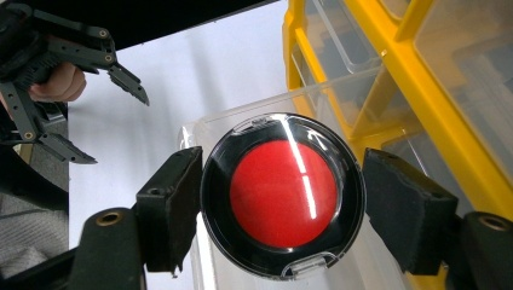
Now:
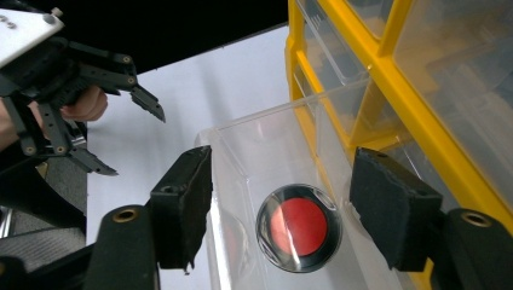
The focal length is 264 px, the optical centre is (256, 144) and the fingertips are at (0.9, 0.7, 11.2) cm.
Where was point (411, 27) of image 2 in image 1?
[443, 6]
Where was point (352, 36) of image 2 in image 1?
[365, 15]
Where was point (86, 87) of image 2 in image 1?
[57, 64]
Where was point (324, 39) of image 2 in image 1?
[330, 15]
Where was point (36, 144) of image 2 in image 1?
[1, 128]
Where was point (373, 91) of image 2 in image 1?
[384, 79]
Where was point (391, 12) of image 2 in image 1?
out of view
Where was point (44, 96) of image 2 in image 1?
[5, 73]
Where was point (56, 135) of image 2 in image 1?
[23, 119]
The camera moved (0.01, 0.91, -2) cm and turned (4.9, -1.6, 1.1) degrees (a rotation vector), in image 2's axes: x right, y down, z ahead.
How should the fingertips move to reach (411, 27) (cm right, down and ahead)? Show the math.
Match in image 1: (443, 6)
Lens distortion: small
With the camera's turn undone = (443, 6) rotated by (-4.9, 1.6, -1.1) degrees = (444, 28)
Parallax in x = 444 - 411 = 33 px
Pixels from centre = 444 - 256 = 188 px
Depth = (focal length * move right - pixels from centre * move ahead) / parallax = (264 * 0.01 - 188 * (-2)) / 33 = (2.64 - (-376)) / 33 = 378.64 / 33 = 11.5 cm
Right of the camera ≈ 6.9 cm
Down from the camera ≈ -5.2 cm
From the fingertips = (right, down, depth) - fingertips = (6.9, -5.2, 11.5) - (0.9, 0.7, 11.2) = (6.0, -5.9, 0.3) cm
Between the fingers? no
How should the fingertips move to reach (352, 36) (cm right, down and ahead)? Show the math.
Match in image 1: (365, 15)
Lens distortion: small
With the camera's turn undone = (365, 15) rotated by (-4.9, 1.6, -1.1) degrees = (367, 39)
Parallax in x = 367 - 352 = 15 px
Pixels from centre = 367 - 256 = 111 px
Depth = (focal length * move right - pixels from centre * move ahead) / parallax = (264 * 0.01 - 111 * (-2)) / 15 = (2.64 - (-222)) / 15 = 224.64 / 15 = 15.0 cm
Right of the camera = (x - centre x) * depth / focal length = (352 - 256) * 15.0 / 264 = 5.5 cm
Down from the camera = (y - centre y) * depth / focal length = (36 - 144) * 15.0 / 264 = -6.1 cm
From the fingertips = (right, down, depth) - fingertips = (5.5, -6.1, 15.0) - (0.9, 0.7, 11.2) = (4.6, -6.8, 3.8) cm
Between the fingers? no
